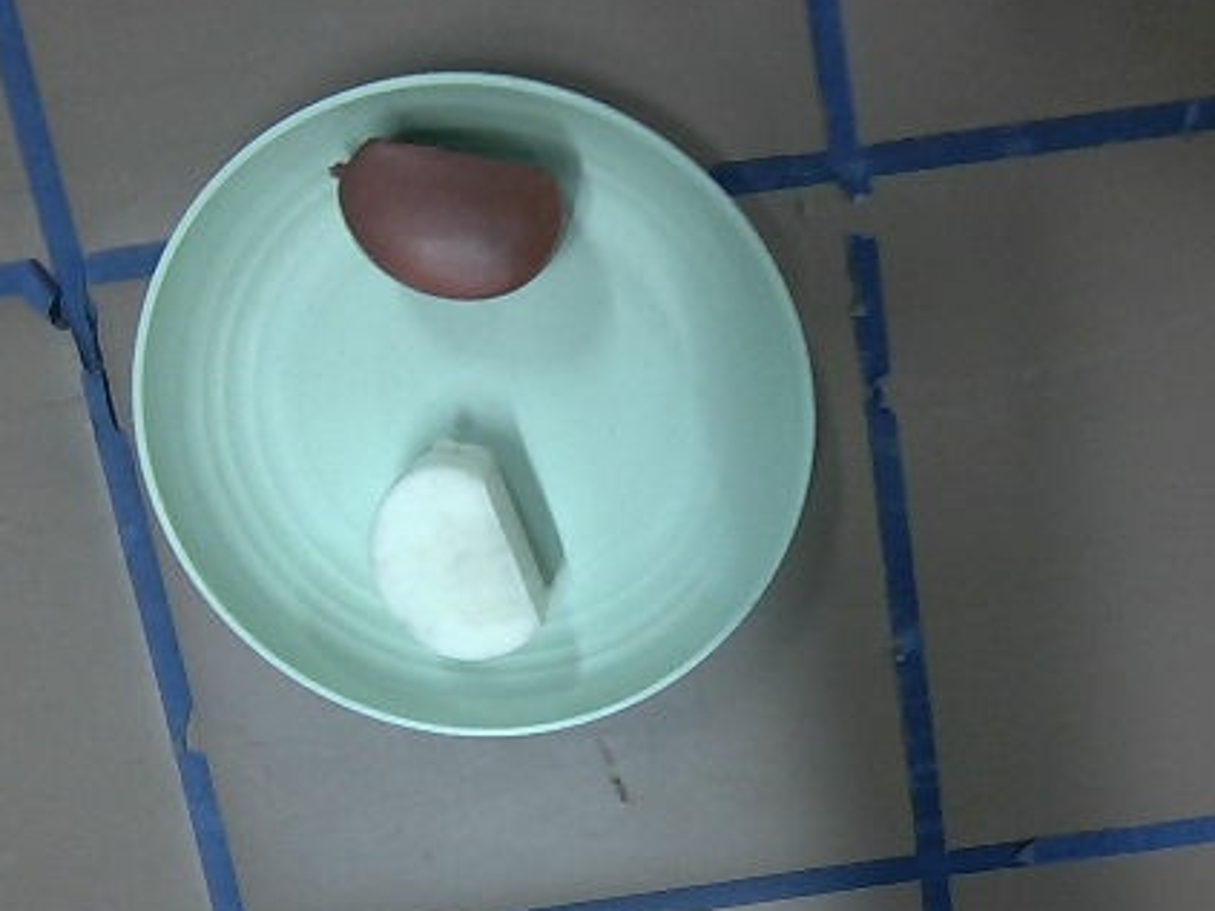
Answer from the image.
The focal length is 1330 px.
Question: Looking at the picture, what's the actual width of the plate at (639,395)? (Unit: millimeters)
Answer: 197 millimeters

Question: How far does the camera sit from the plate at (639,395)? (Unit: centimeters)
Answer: 41.5 centimeters

